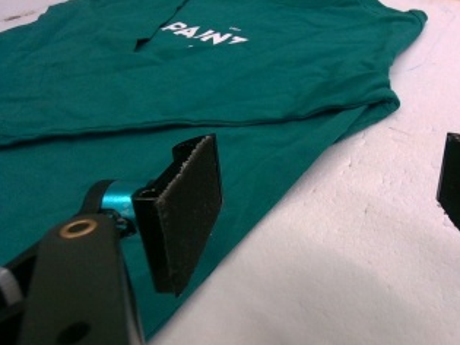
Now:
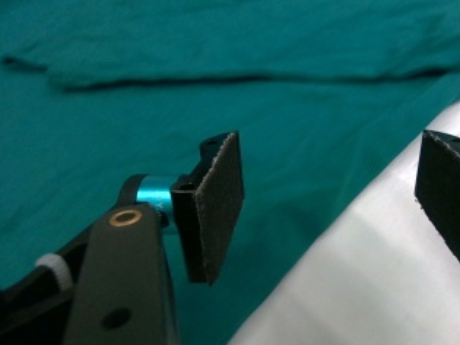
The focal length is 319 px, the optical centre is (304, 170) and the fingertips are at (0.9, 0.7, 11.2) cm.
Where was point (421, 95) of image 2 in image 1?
[316, 131]
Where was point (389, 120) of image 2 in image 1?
[284, 155]
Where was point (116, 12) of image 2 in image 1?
[45, 74]
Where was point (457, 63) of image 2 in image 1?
[351, 101]
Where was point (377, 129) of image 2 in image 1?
[275, 163]
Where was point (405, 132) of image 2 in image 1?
[297, 164]
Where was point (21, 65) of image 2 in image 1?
out of view
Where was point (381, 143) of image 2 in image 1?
[276, 176]
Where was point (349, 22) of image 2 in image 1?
[263, 72]
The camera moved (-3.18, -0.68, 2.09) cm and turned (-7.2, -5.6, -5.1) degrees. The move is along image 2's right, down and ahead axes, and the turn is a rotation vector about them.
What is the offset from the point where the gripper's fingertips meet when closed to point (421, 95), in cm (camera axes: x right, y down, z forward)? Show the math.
Match in image 1: (316, 131)
Lens distortion: small
With the camera's turn undone = (316, 131) rotated by (7.2, 5.6, 5.1) degrees = (353, 92)
Parallax in x = 353 - 421 = -68 px
Pixels from centre = 353 - 304 = 49 px
Depth = (focal length * move right - pixels from centre * move ahead) / parallax = (319 * (-3.18) - 49 * 2.09) / (-68) = (-1014.42 - 102.41) / (-68) = -1116.83 / (-68) = 16.4 cm
Right of the camera = (x - centre x) * depth / focal length = (421 - 304) * 16.4 / 319 = 6.0 cm
Down from the camera = (y - centre y) * depth / focal length = (95 - 170) * 16.4 / 319 = -3.9 cm
From the fingertips = (right, down, depth) - fingertips = (6.0, -3.9, 16.4) - (0.9, 0.7, 11.2) = (5.1, -4.6, 5.2) cm
Is that point where the fingertips would close? no
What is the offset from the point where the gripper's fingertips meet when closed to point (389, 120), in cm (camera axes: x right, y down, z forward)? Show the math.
Match in image 1: (284, 155)
Lens distortion: small
With the camera's turn undone = (284, 155) rotated by (7.2, 5.6, 5.1) degrees = (318, 114)
Parallax in x = 318 - 389 = -71 px
Pixels from centre = 318 - 304 = 14 px
Depth = (focal length * move right - pixels from centre * move ahead) / parallax = (319 * (-3.18) - 14 * 2.09) / (-71) = (-1014.42 - 29.26) / (-71) = -1043.68 / (-71) = 14.7 cm
Right of the camera = (x - centre x) * depth / focal length = (389 - 304) * 14.7 / 319 = 3.9 cm
Down from the camera = (y - centre y) * depth / focal length = (120 - 170) * 14.7 / 319 = -2.3 cm
From the fingertips = (right, down, depth) - fingertips = (3.9, -2.3, 14.7) - (0.9, 0.7, 11.2) = (3.0, -3.0, 3.5) cm
Is that point where the fingertips would close? no
